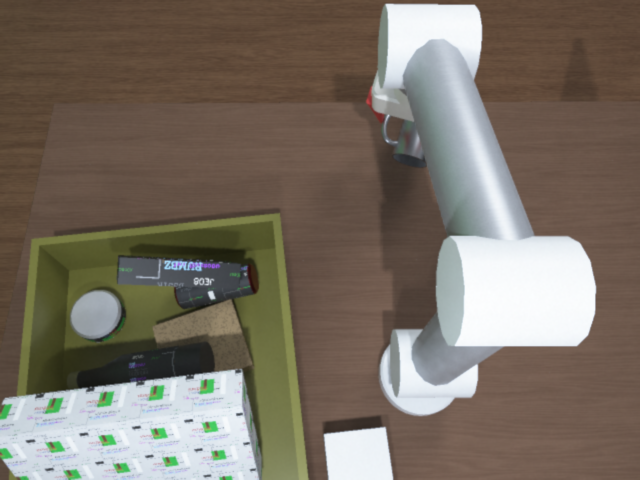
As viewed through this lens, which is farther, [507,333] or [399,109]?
[399,109]

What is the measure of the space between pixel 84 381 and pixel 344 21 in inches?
65.58

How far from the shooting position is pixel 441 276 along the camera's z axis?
0.517m

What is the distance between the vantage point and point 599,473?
2.776 feet

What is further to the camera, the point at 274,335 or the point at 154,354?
the point at 274,335

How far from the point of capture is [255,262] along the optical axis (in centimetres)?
97.4

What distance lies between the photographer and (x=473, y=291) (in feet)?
1.443

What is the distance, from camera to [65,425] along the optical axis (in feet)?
2.030

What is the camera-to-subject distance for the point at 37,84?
1894 millimetres

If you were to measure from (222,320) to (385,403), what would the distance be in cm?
30.4

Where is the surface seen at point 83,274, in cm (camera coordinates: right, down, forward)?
(-42.5, 6.2, 95.8)

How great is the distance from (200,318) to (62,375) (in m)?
0.247

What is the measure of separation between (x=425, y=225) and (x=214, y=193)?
410 mm

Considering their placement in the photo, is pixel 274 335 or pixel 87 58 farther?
pixel 87 58

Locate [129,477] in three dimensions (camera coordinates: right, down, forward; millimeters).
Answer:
(-246, 306, 688)

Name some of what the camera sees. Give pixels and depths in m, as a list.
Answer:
- bottle (148, 366): 0.811 m
- box (177, 272): 0.756 m

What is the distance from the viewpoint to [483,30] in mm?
2036

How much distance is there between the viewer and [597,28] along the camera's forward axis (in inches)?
80.76
